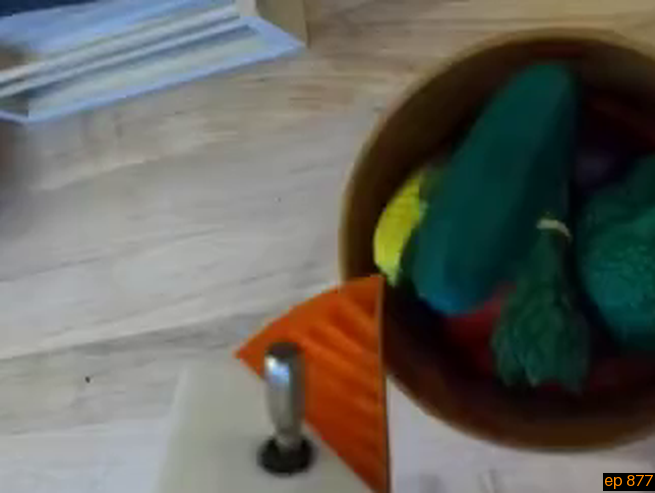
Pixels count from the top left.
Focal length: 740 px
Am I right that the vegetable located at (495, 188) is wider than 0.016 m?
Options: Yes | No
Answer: Yes
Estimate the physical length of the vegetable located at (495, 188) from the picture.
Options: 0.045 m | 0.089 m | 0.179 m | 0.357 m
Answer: 0.089 m
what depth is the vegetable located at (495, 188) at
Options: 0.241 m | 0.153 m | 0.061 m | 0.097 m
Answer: 0.241 m
